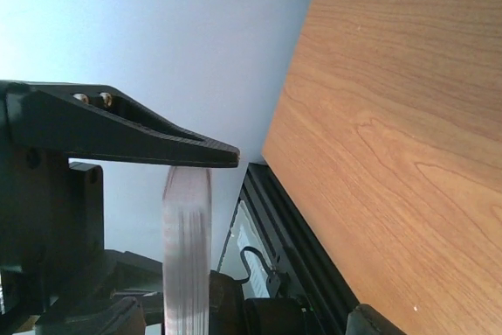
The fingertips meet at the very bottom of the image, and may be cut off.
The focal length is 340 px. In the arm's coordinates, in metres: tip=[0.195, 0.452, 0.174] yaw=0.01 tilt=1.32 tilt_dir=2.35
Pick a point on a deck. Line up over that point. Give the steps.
Deck: pixel (185, 270)
Going straight down, the gripper lands: right of the image
Offset right in the image ≈ -0.004 m
Offset up in the image ≈ 0.014 m
Image right, in the arm's axes = (cos(yaw), sin(yaw)) = (cos(0.01), sin(0.01)) = (1.000, 0.010)
Image up, in the arm's axes = (-sin(yaw), cos(yaw)) = (-0.010, 1.000)
Move = offset right × image right + offset up × image up = -0.004 × (1.000, 0.010) + 0.014 × (-0.010, 1.000) = (-0.004, 0.014) m
Target = tip + move = (0.195, 0.452) + (-0.004, 0.014) = (0.191, 0.466) m
Length of the move = √((-0.004)² + 0.014²) = 0.015 m
Lined up already (within 0.02 m)? 0.015 < 0.02, so yes
